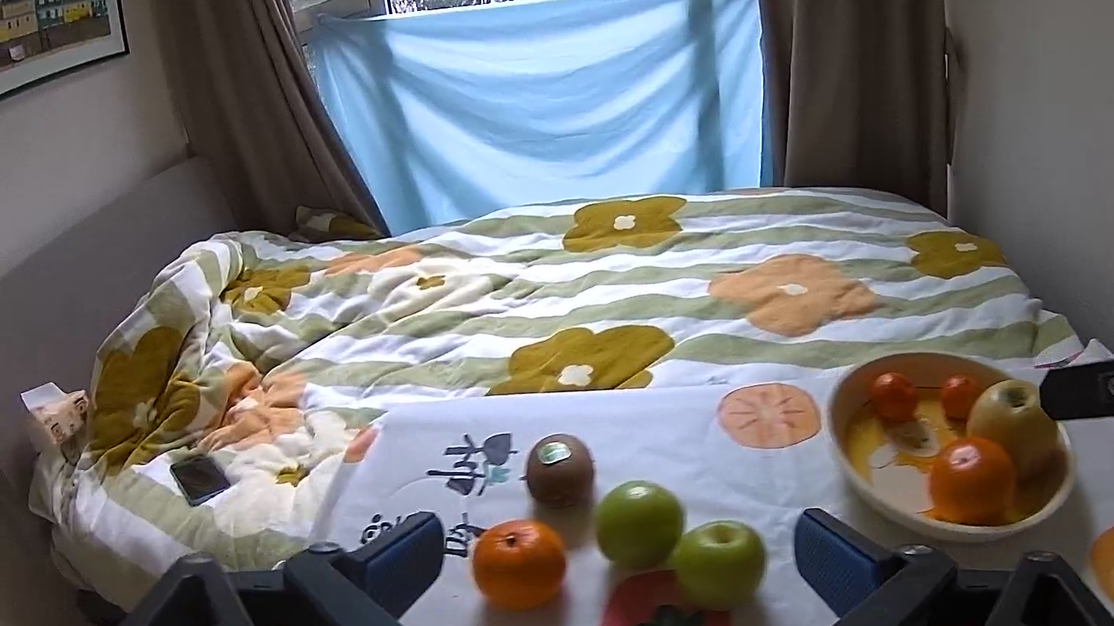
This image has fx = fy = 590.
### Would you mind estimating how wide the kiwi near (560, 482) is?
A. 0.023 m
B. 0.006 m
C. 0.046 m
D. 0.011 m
C

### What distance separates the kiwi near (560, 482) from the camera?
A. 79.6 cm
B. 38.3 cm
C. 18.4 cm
B

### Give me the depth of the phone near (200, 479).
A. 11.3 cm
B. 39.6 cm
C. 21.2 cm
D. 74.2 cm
D

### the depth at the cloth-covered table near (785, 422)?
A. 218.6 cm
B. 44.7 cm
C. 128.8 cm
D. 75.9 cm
B

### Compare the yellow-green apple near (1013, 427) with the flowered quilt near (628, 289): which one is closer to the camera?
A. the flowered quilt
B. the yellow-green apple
B

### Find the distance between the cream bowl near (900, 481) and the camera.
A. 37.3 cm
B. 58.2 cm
A

